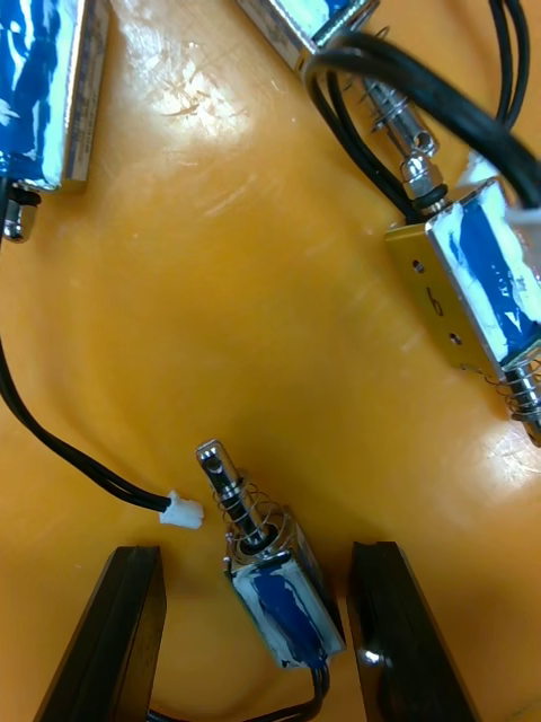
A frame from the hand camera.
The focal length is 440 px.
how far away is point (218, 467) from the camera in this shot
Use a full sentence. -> The range from the camera to point (218, 467) is 8.3 cm.
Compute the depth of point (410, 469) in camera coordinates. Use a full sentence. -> Measured from the camera, point (410, 469) is 9.8 cm away.
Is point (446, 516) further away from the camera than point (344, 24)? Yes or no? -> Yes.
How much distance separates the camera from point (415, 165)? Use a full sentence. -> The photo places point (415, 165) at a depth of 7.1 cm.
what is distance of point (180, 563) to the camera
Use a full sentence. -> Along the camera's viewing axis, point (180, 563) is 10.2 cm out.
